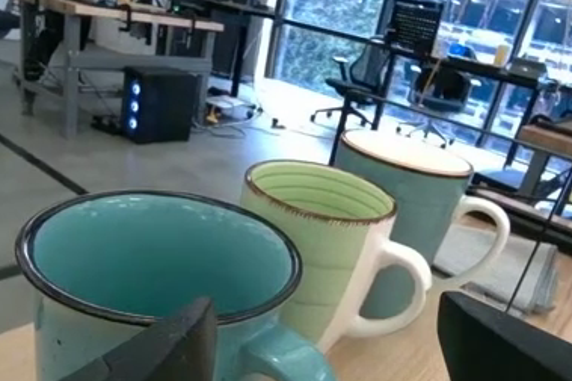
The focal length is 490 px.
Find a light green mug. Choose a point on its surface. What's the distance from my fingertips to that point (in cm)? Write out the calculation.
Where the fingertips would meet: pixel (324, 316), depth ≈ 11.0 cm
Light green mug: pixel (332, 235), depth ≈ 24.6 cm
Forward = object depth - fingertip depth = 24.6 - 11.0 = 13.6 cm
Right of the fingertips ≈ 1.7 cm
Down from the fingertips ≈ -1.7 cm
Distance = √(forward² + right² + down²) = √(13.6² + 1.7² + (-1.7)²) = 13.8 cm
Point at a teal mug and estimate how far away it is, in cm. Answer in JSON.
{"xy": [126, 253], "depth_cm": 22.8}
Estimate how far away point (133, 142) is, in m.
3.410
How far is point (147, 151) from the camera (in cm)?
327.6
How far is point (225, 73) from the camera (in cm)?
476.2
